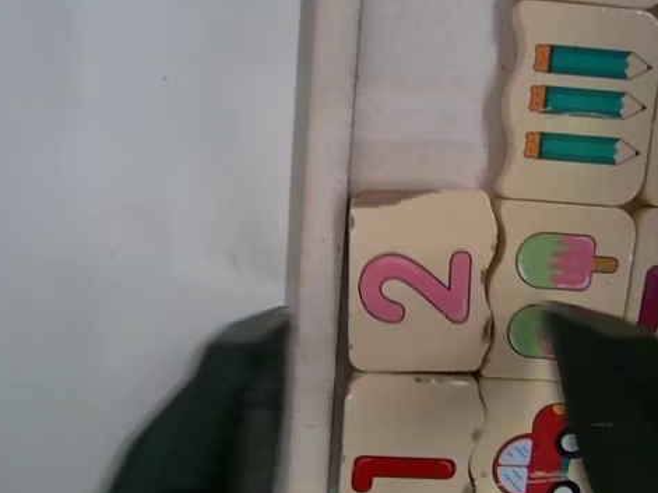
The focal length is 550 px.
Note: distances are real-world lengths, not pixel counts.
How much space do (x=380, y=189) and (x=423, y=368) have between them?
35mm

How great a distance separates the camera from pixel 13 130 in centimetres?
10.5

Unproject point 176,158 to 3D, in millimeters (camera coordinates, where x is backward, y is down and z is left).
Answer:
(-105, -16, 28)

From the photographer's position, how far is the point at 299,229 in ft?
0.344

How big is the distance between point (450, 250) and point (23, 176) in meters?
0.080

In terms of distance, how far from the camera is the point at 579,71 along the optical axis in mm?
96

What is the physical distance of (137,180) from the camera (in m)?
0.106

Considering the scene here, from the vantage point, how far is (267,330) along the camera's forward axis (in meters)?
0.083

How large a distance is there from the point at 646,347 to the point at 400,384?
46mm

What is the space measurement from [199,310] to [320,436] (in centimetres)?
3.4

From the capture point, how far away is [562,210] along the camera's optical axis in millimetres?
100

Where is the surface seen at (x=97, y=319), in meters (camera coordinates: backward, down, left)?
(-0.110, 0.014, 0.045)

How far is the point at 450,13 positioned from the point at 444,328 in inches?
2.27

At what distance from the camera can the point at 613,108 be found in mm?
97

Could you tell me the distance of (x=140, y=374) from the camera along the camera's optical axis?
0.111 metres

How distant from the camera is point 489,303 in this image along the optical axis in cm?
10.4

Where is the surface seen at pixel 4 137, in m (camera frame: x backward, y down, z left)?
(-0.105, -0.020, 0.059)
